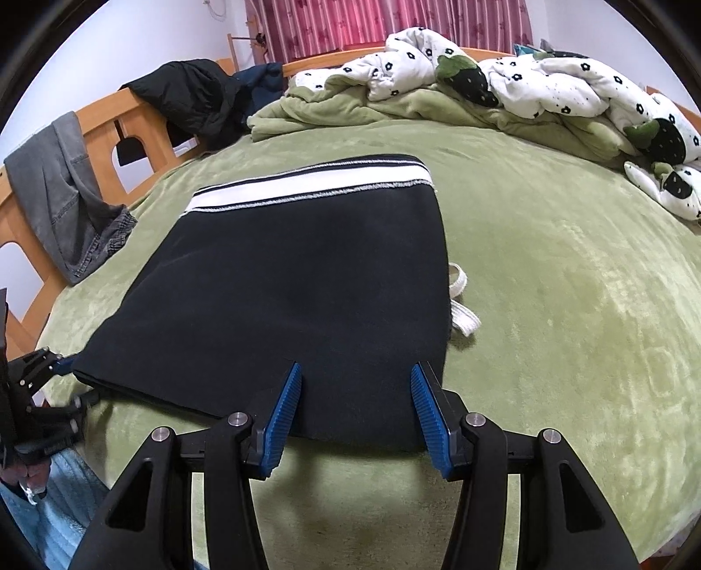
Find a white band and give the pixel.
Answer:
(460, 307)

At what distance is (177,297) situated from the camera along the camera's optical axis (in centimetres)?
18.4

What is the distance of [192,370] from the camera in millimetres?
143

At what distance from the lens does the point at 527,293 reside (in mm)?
189

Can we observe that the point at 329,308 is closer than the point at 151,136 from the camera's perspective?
Yes

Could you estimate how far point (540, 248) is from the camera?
0.222 meters

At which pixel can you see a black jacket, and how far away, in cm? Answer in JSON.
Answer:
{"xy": [193, 97], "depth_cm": 58.1}

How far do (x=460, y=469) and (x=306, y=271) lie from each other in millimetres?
151

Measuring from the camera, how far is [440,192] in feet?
1.021

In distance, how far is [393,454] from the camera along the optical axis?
12.8 cm

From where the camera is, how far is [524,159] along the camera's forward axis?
38.0cm

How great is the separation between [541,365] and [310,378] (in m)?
0.149

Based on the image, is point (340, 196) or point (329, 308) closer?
point (329, 308)

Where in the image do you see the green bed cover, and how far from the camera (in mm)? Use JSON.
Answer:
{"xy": [570, 316], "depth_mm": 165}

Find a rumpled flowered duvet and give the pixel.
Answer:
(548, 83)

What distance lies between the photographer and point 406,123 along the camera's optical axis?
22.53 inches

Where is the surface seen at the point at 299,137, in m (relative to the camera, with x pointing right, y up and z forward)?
(-0.154, 0.444, 0.638)

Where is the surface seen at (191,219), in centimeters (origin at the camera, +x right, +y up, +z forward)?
(-19.4, 9.3, 26.7)

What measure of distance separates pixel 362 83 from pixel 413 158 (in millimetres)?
576

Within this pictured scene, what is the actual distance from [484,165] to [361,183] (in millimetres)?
279

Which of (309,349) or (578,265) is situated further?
(578,265)
